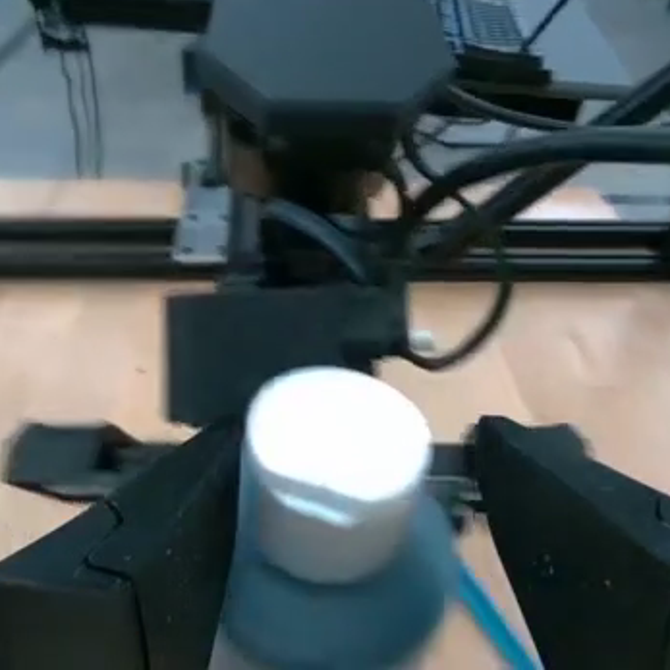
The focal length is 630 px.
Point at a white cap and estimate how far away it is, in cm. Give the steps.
Pixel: (338, 435)
Opposite edges: (338, 369), (338, 582)
Apparent size = 582 - 369 = 213 px
Physical size: about 3.2 cm
Distance = focal length * physical size / apparent size = 630 * 3.2 / 213 = 9.5 cm
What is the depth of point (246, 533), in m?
0.098
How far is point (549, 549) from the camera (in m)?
0.080
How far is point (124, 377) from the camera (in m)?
0.442
